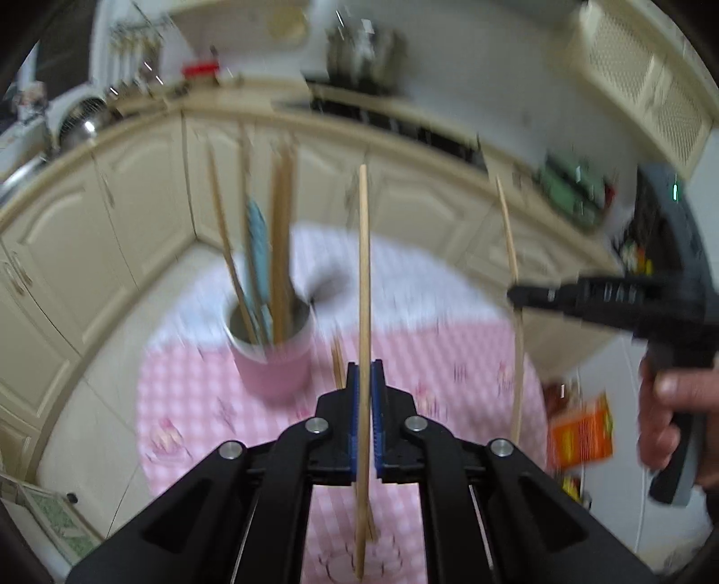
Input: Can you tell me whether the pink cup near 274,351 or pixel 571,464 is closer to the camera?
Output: pink cup near 274,351
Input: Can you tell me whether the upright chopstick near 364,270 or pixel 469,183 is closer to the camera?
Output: upright chopstick near 364,270
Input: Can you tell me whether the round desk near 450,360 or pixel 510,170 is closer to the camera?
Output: round desk near 450,360
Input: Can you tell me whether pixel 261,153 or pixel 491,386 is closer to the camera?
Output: pixel 491,386
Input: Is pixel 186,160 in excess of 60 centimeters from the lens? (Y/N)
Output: Y.
